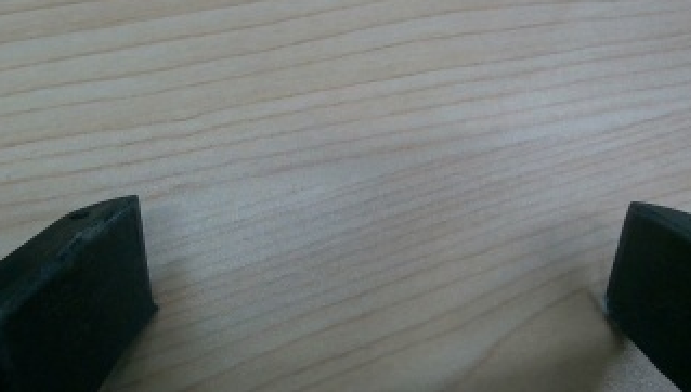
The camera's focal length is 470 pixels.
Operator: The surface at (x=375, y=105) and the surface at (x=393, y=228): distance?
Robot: 0.03 metres
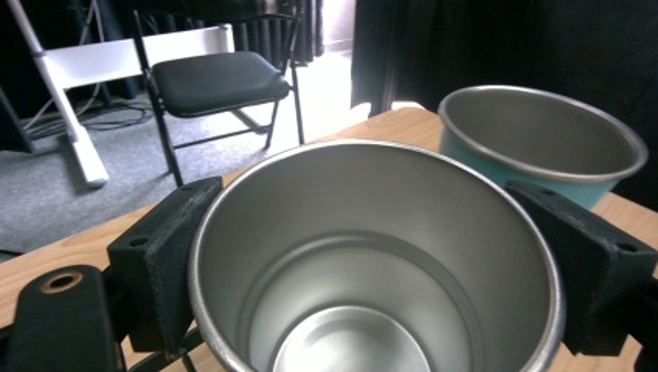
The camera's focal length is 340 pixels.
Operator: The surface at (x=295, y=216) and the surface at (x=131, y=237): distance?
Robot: 0.04 metres
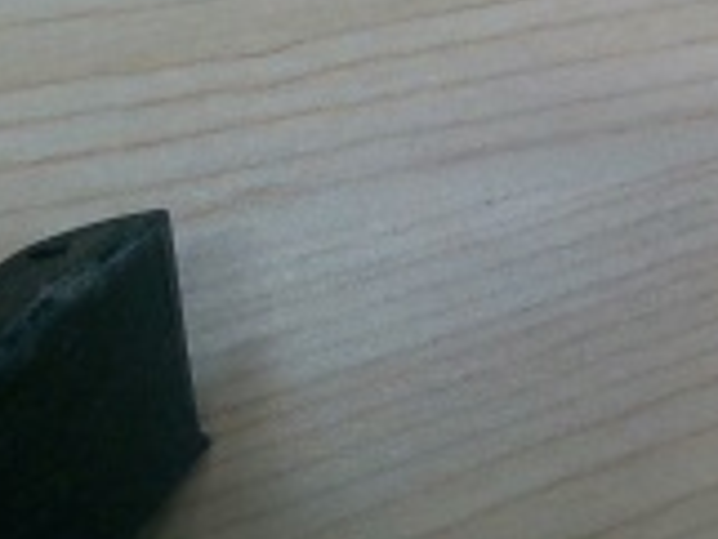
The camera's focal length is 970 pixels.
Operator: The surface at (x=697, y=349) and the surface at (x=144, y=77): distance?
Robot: 0.07 metres
